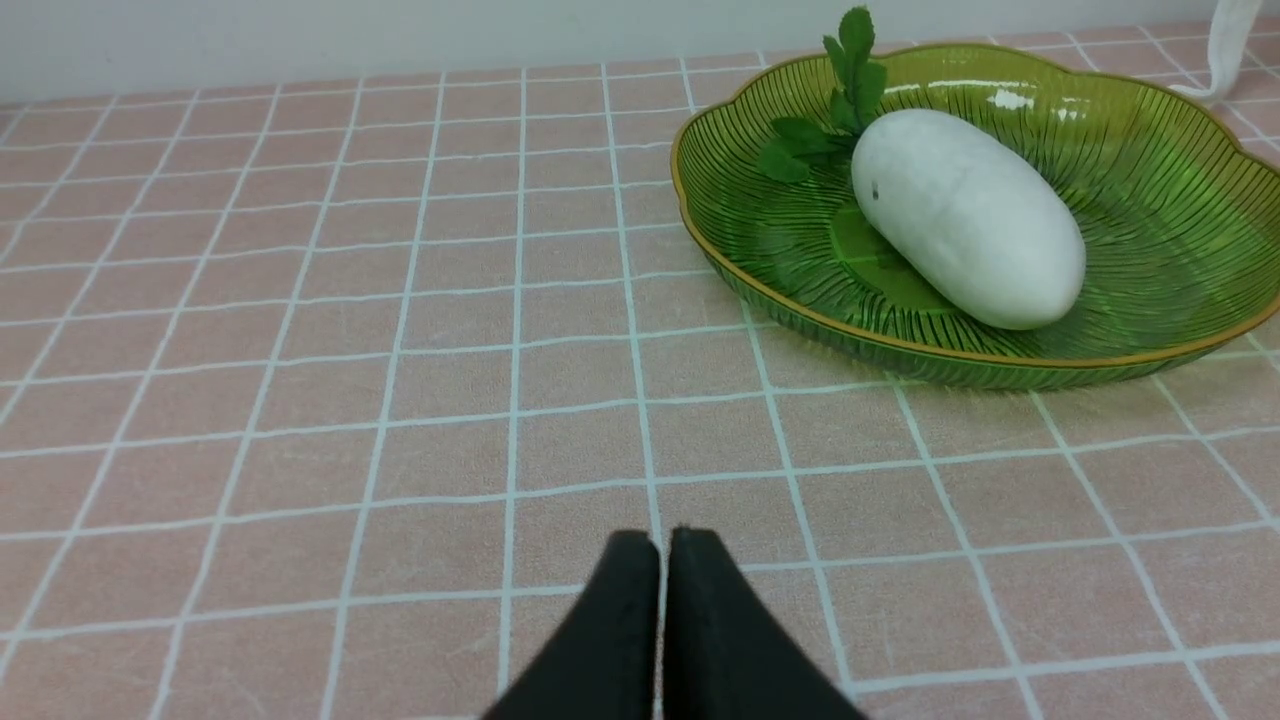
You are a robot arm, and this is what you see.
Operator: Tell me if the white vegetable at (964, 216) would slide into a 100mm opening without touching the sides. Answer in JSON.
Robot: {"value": true}
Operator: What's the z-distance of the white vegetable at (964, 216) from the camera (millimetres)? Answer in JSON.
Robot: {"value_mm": 344}
